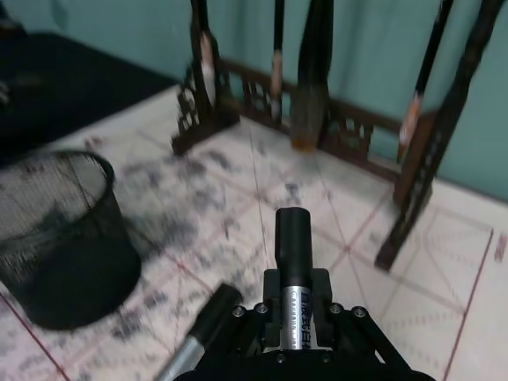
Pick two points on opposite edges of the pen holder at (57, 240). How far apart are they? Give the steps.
Actual size ≈ 12.3 cm
Edge pixels: (35, 155), (87, 324)
Size in pixels = √((87 − 35)² + (324 − 155)²) = 177 px
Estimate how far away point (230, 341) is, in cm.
12.7
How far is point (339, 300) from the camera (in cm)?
25.9
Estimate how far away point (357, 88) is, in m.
0.388
